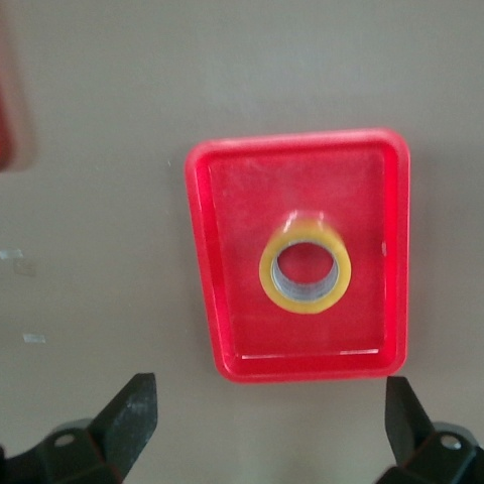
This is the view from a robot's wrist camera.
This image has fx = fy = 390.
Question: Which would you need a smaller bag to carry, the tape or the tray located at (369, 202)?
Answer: the tape

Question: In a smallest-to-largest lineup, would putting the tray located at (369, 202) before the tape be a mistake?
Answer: yes

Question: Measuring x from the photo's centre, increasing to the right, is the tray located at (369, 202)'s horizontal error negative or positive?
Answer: positive

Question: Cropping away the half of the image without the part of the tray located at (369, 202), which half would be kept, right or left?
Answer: right

